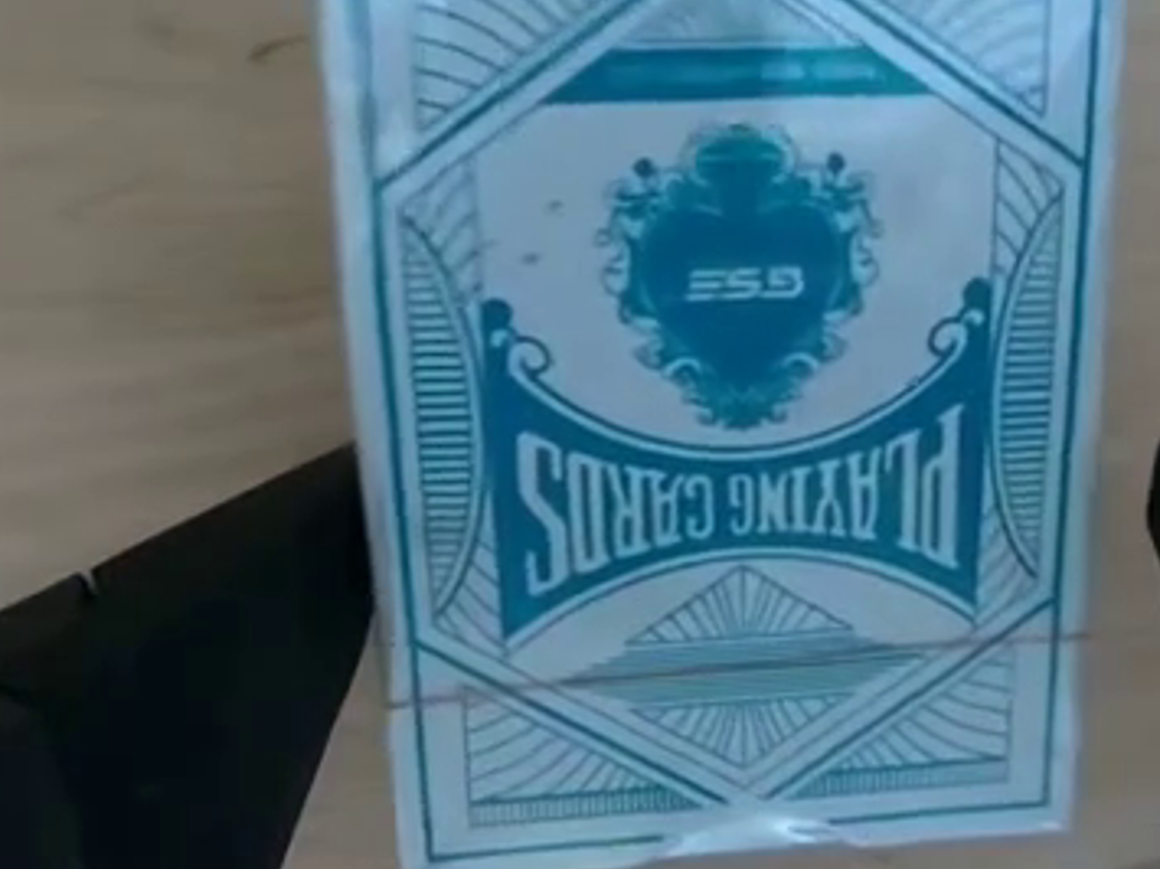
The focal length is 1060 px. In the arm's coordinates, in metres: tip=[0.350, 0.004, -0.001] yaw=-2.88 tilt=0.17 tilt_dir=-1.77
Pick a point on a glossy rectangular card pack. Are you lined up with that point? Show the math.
Glossy rectangular card pack: at (730, 328)
Where the gripper would land: (762, 479)
Offset right in the picture ≈ -0.008 m
Offset up in the picture ≈ 0.022 m
Picture right, in the arm's axes = (cos(yaw), sin(yaw)) = (cos(-2.88), sin(-2.88)) = (-0.966, -0.259)
Picture up, in the arm's axes = (-sin(yaw), cos(yaw)) = (0.259, -0.966)
Move = offset right × picture right + offset up × picture up = -0.008 × (-0.966, -0.259) + 0.022 × (0.259, -0.966) = (0.013, -0.019) m
Goal = tip + move = (0.350, 0.004) + (0.013, -0.019) = (0.363, -0.015) m
Length of the move = √(0.013² + (-0.019)²) = 0.023 m
Lined up (within 0.02 m)? 0.023 ≥ 0.02, so no
